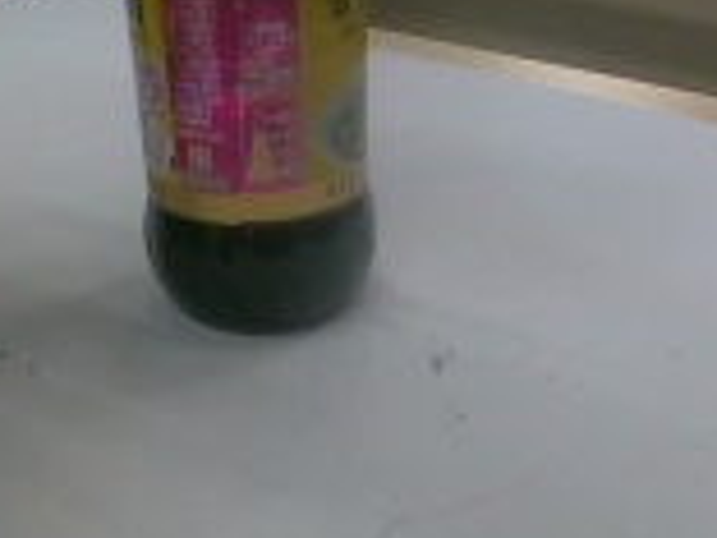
Query: What's the 3D distance the pink-and-yellow label at [245, 43] to pixel [471, 131]? Give it in cm. Format: JSON
Result: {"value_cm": 20.2}
Query: distance from camera to pixel [140, 471]? Give it in cm. Format: JSON
Result: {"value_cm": 22.3}
Query: Depth of the pink-and-yellow label at [245, 43] from the viewer? Give it in cm. Format: JSON
Result: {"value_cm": 23.7}
